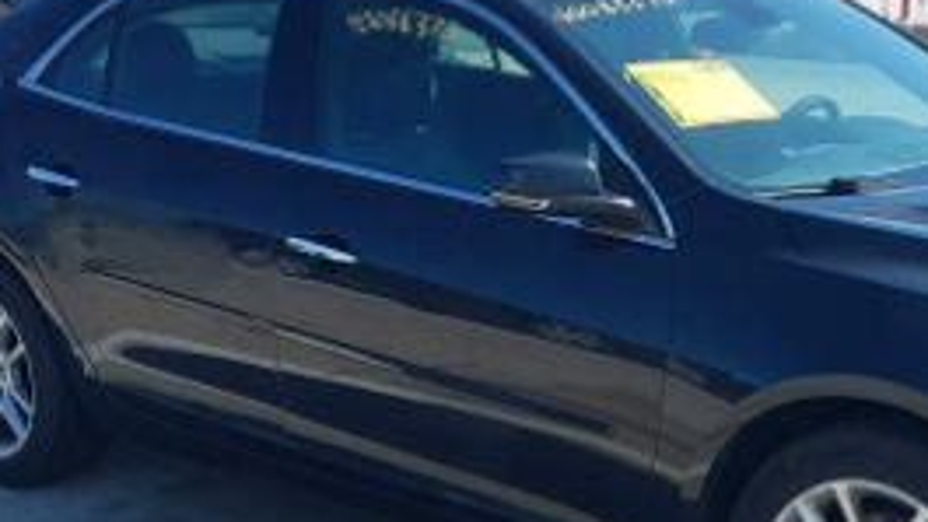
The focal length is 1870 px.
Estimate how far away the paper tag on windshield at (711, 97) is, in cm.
430.9
